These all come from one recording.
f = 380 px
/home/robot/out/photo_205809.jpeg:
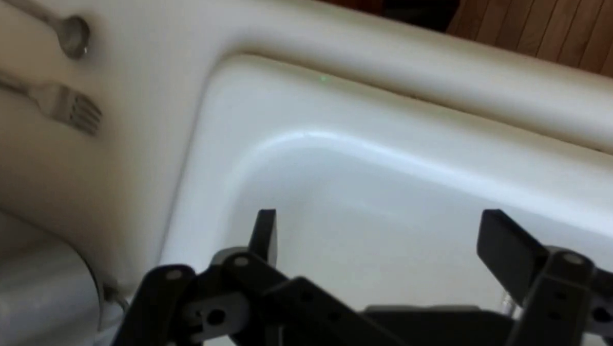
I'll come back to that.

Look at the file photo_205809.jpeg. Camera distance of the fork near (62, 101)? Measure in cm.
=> 29.2 centimetres
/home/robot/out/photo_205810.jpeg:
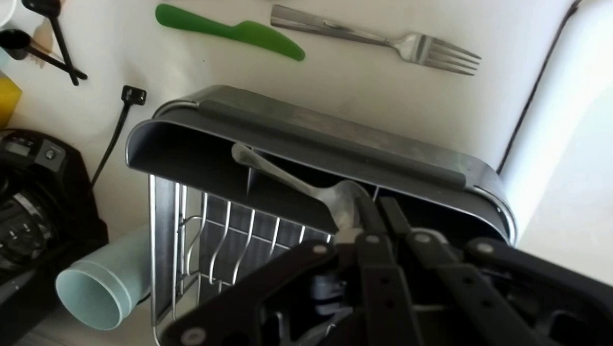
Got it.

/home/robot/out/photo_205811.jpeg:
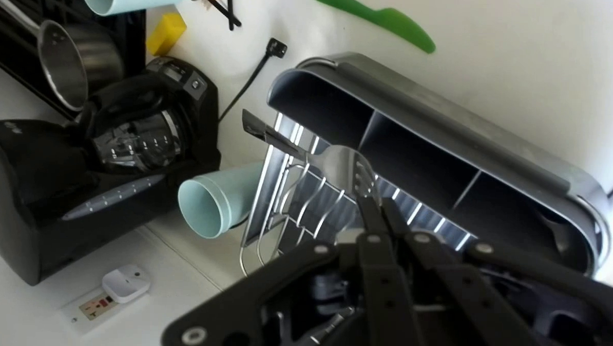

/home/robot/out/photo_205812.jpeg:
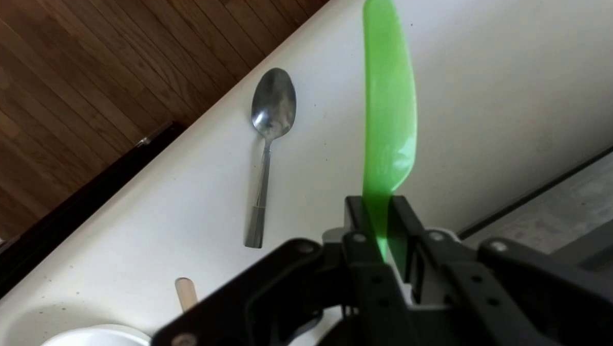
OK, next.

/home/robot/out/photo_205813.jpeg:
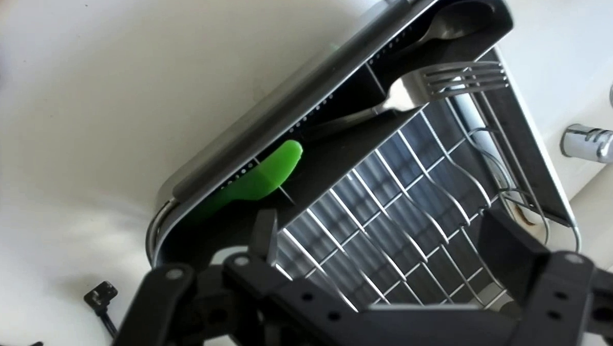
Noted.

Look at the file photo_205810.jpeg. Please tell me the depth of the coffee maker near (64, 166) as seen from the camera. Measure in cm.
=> 52.4 centimetres
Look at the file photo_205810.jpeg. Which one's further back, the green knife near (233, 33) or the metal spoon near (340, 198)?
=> the green knife
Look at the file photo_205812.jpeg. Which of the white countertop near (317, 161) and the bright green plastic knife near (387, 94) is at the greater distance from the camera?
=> the white countertop
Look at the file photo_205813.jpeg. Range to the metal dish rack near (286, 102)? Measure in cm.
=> 26.0 centimetres
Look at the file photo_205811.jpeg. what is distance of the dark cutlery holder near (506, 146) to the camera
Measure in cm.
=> 30.4 centimetres
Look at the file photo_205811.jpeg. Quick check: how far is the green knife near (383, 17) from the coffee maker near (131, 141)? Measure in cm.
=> 40.4 centimetres
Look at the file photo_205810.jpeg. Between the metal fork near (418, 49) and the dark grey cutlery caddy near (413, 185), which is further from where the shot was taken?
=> the metal fork
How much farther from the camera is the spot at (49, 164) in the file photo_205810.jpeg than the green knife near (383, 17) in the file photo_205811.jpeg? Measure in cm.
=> 8.2 centimetres
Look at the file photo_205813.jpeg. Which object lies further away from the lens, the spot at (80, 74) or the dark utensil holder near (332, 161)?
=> the spot at (80, 74)
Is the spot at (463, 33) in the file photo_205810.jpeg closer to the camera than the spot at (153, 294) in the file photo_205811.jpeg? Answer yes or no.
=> yes
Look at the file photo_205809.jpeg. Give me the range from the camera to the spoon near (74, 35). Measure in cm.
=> 27.9 centimetres
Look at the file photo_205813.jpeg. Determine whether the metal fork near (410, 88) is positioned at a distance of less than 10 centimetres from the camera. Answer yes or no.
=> no
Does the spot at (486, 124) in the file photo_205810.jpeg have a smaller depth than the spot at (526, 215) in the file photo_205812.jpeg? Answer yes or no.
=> no
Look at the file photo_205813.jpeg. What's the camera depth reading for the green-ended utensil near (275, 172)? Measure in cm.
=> 24.2 centimetres
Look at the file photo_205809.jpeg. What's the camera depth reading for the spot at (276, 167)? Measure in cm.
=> 25.7 centimetres
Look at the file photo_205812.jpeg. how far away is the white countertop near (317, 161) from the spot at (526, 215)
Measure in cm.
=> 15.9 centimetres
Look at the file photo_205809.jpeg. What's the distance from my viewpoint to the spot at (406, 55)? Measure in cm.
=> 24.5 centimetres
